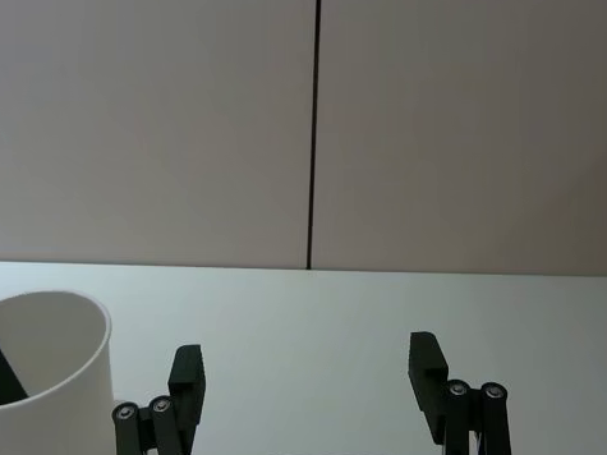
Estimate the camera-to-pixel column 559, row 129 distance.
44.2 centimeters

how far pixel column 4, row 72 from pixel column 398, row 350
40.8 centimeters

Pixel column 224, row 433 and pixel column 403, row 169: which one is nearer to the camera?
pixel column 224, row 433

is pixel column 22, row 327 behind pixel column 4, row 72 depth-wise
no

